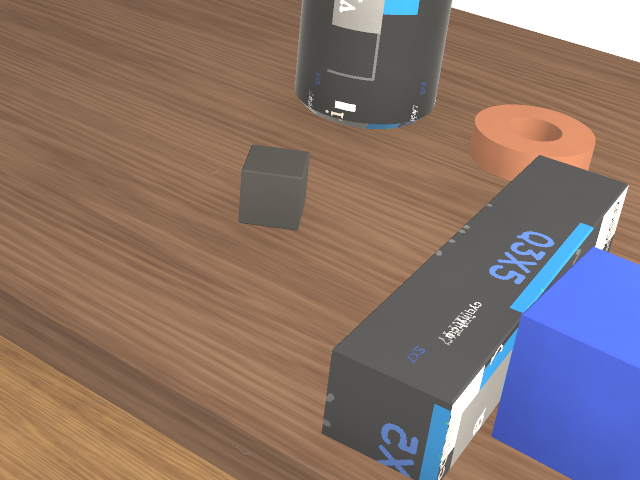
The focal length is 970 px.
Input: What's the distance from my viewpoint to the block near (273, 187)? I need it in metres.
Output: 0.465 metres
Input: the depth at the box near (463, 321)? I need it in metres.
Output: 0.355 metres
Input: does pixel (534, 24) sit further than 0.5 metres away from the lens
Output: Yes
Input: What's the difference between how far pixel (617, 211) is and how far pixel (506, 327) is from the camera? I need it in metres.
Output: 0.110 metres
